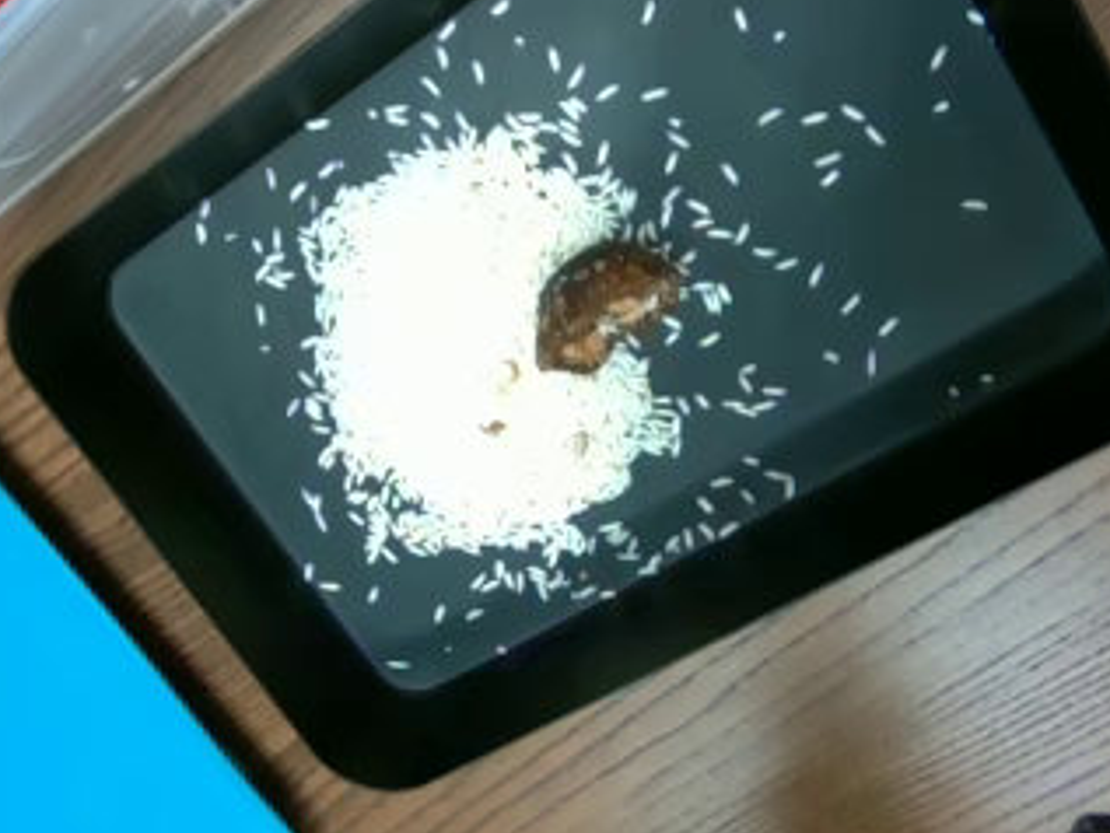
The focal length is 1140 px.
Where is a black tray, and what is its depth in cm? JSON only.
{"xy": [1052, 288], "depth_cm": 30.1}
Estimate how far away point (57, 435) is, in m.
0.365
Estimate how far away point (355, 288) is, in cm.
32.9
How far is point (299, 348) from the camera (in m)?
0.339
